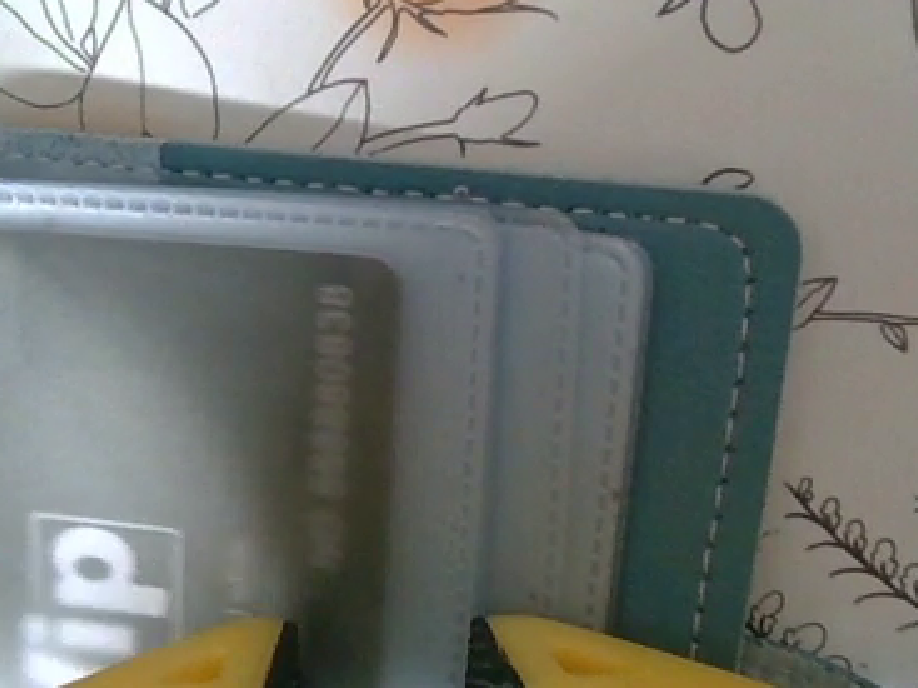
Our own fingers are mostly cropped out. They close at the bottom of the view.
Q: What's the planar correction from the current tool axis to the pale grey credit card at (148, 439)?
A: The in-plane displacement from the gripper axis to the pale grey credit card at (148, 439) amounts to 23 mm to the left and 20 mm up.
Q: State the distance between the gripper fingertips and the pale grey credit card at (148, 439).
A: The pale grey credit card at (148, 439) sits 31 mm from the gripper's fingertips.
